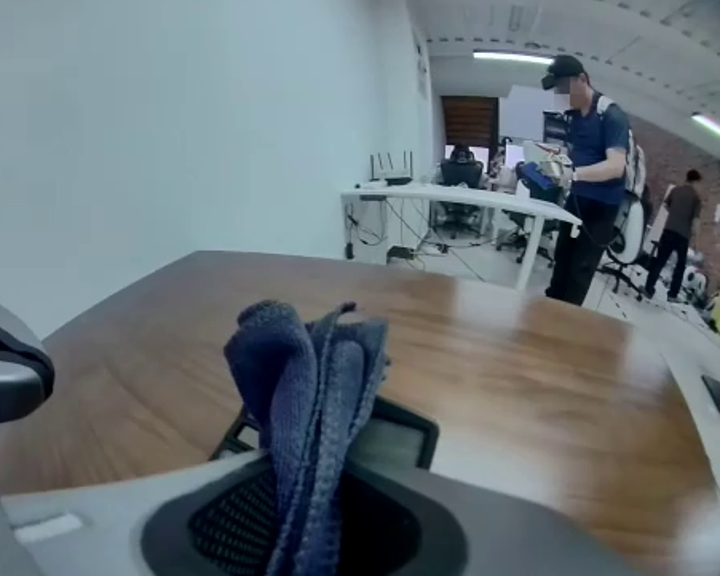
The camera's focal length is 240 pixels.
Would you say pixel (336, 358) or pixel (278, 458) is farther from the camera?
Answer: Looking at pixel (336, 358) and pixel (278, 458), the one further back is pixel (336, 358).
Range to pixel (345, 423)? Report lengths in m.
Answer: The camera is separated from pixel (345, 423) by 0.092 m.
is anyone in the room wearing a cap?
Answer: yes, a man is
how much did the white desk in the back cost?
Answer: can't tell from a photo
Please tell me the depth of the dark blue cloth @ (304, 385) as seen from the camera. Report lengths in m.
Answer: From where the picture was taken, the dark blue cloth @ (304, 385) is about 0.096 m away.
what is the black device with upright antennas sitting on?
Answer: the white table
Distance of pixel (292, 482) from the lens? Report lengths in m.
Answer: Along the camera's viewing axis, pixel (292, 482) is 0.068 m out.
